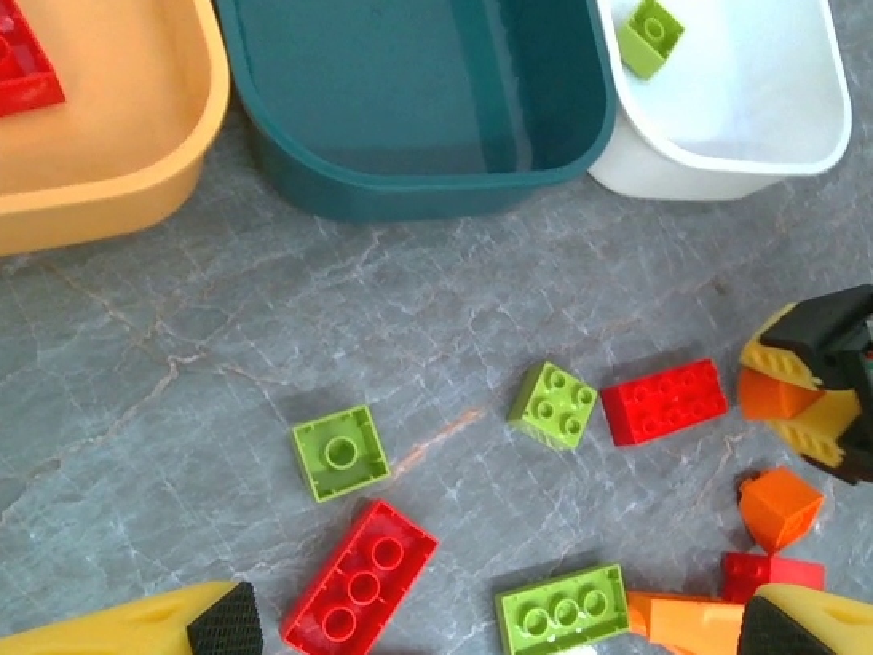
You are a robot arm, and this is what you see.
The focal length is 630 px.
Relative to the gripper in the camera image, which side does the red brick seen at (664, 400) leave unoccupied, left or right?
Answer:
left
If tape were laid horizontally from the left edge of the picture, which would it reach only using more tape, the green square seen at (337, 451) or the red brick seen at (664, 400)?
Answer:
the red brick
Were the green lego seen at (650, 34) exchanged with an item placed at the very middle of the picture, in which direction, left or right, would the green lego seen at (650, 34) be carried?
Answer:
left
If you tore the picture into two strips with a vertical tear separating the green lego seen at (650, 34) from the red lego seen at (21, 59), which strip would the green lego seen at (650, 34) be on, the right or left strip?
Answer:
right
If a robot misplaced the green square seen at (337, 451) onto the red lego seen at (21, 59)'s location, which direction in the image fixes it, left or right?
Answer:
right
